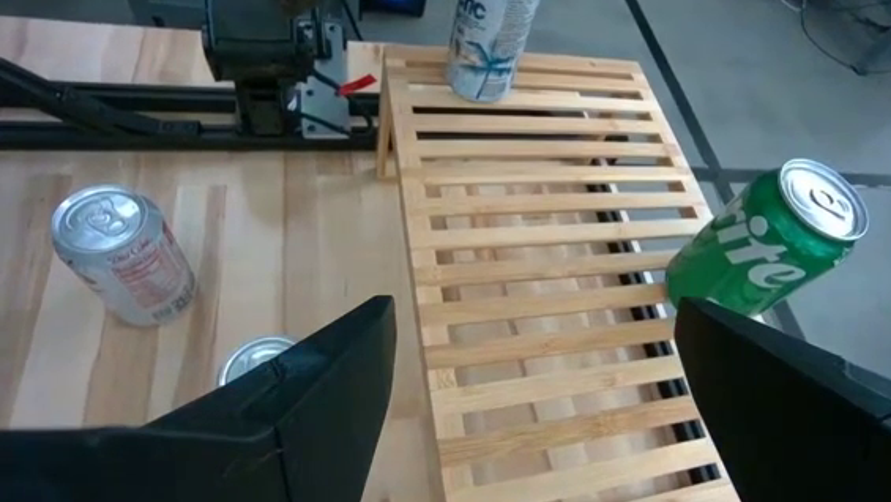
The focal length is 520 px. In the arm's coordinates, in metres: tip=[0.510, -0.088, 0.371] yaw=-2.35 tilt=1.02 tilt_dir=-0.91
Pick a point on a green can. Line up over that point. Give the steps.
Green can: pixel (782, 234)
Spot straight below the gripper: (436, 499)
Offset right in the picture ≈ 0.163 m
Offset up in the picture ≈ 0.116 m
Picture right, in the arm's axes = (cos(yaw), sin(yaw)) = (cos(-2.35), sin(-2.35)) = (-0.703, -0.711)
Picture up, in the arm's axes = (-sin(yaw), cos(yaw)) = (0.711, -0.703)
Move = offset right × picture right + offset up × picture up = 0.163 × (-0.703, -0.711) + 0.116 × (0.711, -0.703) = (-0.032, -0.197) m
New position = tip + move = (0.510, -0.088) + (-0.032, -0.197) = (0.478, -0.285) m
Distance to move = √((-0.032)² + (-0.197)²) = 0.200 m
Lined up before the move (within 0.02 m)? 0.200 ≥ 0.02, so no
